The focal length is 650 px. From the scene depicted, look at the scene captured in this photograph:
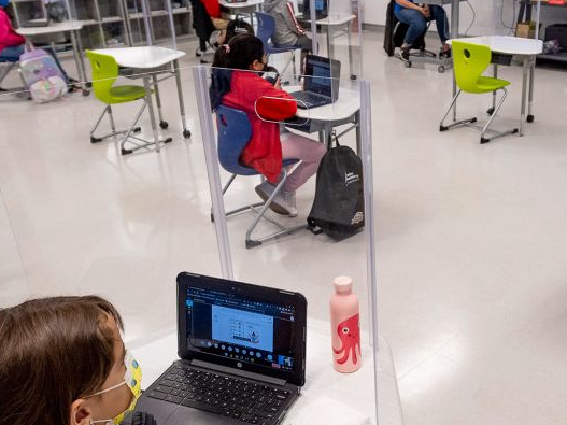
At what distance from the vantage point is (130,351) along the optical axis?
1672 millimetres

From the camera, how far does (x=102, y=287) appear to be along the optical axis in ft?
11.4

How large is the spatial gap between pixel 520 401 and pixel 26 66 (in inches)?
249

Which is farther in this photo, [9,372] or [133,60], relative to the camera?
[133,60]

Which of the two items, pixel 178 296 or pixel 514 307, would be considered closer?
pixel 178 296

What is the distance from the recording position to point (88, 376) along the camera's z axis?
984 mm

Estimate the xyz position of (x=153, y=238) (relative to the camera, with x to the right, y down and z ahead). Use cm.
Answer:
(-76, 16, 401)

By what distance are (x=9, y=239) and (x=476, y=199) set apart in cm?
290

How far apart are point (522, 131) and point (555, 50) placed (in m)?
2.53

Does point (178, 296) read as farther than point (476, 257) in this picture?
No

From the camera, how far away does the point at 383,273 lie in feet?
11.0

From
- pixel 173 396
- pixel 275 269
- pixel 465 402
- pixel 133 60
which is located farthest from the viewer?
pixel 133 60

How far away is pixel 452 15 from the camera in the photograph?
7.92 metres

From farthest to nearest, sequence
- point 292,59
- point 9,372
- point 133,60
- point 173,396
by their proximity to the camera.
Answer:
point 133,60
point 292,59
point 173,396
point 9,372

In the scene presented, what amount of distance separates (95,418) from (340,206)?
2750 millimetres

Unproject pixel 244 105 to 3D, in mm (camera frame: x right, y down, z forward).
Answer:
(-162, -478, 3059)

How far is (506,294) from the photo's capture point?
10.1ft

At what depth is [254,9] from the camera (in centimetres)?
835

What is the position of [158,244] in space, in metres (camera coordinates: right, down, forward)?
(-0.71, 0.20, 3.92)

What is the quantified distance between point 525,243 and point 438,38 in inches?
235

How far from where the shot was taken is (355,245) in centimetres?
372

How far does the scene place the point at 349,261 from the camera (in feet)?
11.5

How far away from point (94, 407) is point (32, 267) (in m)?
2.94
